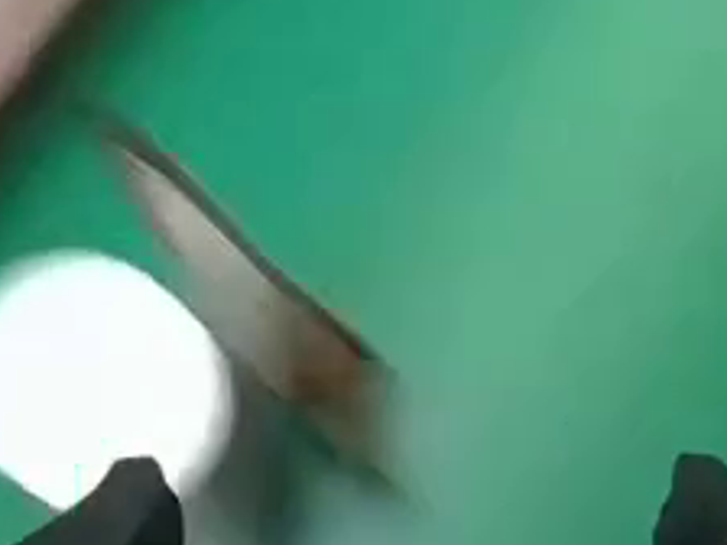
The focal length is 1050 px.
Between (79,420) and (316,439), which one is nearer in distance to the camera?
(79,420)

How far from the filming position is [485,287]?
1.034 feet

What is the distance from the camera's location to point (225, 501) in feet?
0.743

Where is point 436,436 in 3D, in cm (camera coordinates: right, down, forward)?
(2.1, 4.7, 29.8)

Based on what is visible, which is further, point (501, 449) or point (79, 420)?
point (501, 449)

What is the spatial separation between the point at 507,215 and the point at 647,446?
0.264ft

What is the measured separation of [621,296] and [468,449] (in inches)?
2.55

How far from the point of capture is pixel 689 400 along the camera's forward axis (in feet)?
0.978

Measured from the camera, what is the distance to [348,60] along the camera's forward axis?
0.350m

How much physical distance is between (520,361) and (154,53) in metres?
0.160

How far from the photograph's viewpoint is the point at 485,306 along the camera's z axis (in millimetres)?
313

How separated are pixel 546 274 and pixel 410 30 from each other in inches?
3.81

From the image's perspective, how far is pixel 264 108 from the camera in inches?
13.55

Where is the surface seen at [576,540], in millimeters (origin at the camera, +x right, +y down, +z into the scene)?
(58, 73, 284)

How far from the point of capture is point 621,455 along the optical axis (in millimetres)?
293

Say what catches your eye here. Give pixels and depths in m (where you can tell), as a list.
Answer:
- white-capped jar (89, 377): 0.193 m
- orange packet (245, 296)

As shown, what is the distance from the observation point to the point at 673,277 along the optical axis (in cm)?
31.4
